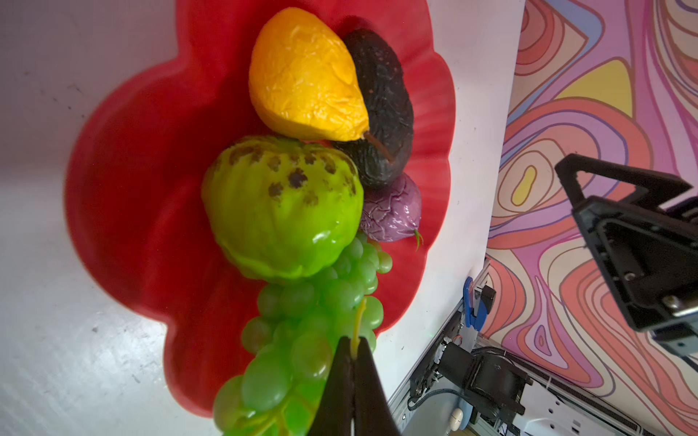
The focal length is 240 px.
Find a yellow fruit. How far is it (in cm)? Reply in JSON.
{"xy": [306, 97], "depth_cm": 10.6}
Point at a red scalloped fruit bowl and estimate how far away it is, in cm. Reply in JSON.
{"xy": [161, 128], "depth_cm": 9.0}
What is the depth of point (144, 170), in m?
0.089
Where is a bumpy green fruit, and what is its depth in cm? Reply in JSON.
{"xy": [282, 191], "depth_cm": 9.6}
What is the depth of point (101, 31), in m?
0.095
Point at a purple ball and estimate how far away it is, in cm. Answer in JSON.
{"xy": [391, 215], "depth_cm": 18.6}
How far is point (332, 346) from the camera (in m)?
0.104
